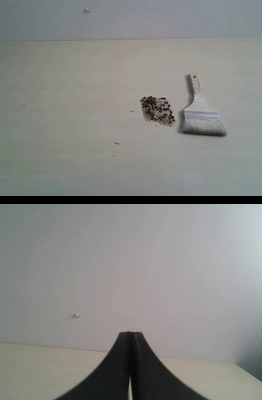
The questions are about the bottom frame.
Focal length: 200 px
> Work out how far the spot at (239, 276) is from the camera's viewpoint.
approx. 0.838 meters
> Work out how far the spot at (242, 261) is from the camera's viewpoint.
approx. 0.816 meters
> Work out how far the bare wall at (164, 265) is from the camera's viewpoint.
approx. 0.719 meters
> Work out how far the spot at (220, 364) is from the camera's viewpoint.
approx. 0.976 meters
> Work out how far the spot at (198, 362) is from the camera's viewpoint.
approx. 0.922 meters
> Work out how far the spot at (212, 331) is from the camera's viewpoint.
approx. 0.898 meters
